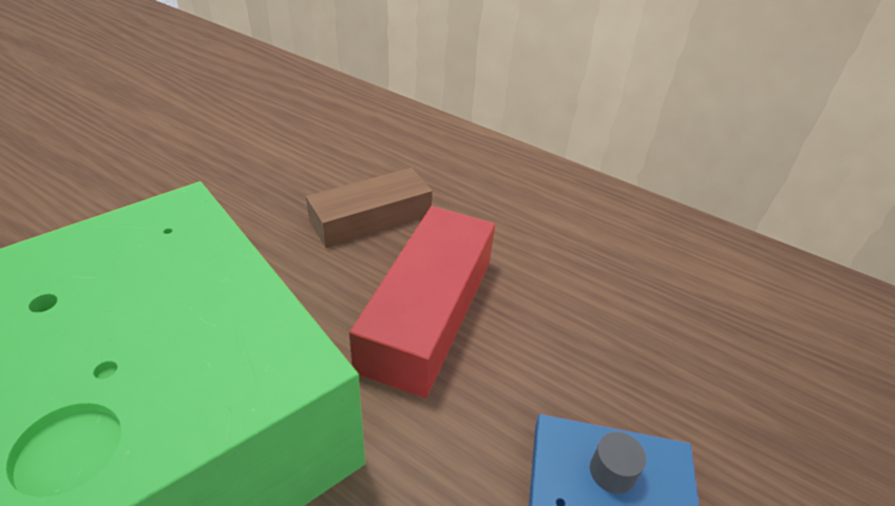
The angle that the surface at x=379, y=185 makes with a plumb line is 90°.
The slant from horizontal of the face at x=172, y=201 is 0°.
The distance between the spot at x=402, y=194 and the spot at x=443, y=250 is 3.0 inches.
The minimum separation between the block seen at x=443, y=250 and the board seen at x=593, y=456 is 2.2 inches.
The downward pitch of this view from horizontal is 42°.
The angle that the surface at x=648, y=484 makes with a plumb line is 90°.
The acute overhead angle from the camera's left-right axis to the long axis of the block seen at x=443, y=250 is 70°.
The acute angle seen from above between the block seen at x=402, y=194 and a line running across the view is 30°.
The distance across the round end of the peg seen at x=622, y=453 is 0.8 inches.
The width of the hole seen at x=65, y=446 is 1.4 inches.
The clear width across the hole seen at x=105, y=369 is 0.3 inches.
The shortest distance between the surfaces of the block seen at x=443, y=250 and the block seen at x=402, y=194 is 1.1 inches.
